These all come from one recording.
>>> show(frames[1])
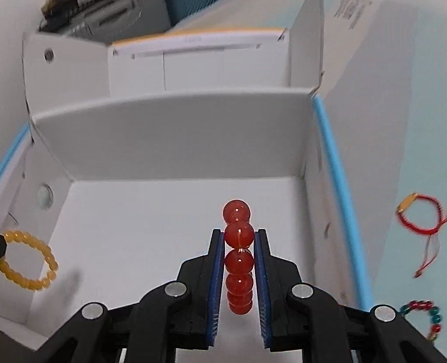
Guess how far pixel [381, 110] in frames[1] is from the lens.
15.1 inches
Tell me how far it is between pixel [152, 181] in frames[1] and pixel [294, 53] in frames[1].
11.2 inches
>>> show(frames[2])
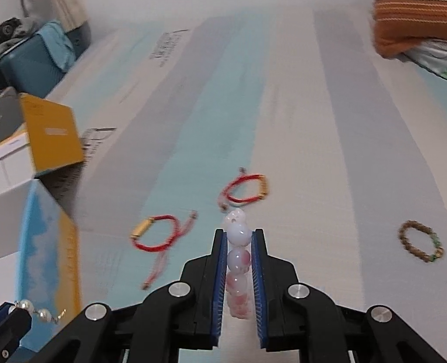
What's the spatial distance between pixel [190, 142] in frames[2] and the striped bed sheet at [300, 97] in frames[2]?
9.9 inches
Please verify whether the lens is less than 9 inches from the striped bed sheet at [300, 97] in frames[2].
no
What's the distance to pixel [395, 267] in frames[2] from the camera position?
10.0 inches
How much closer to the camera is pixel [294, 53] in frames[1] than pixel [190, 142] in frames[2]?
4.4 inches
